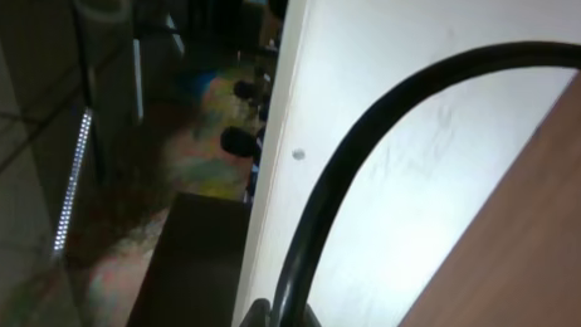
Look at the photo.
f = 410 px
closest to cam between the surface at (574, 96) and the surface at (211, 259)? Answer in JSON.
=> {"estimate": "surface at (574, 96)"}
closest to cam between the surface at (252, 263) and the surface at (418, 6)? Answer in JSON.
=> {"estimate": "surface at (418, 6)"}
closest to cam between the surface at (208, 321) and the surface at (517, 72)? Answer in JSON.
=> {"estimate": "surface at (517, 72)"}
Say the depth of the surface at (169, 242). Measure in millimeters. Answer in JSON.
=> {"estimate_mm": 1740}
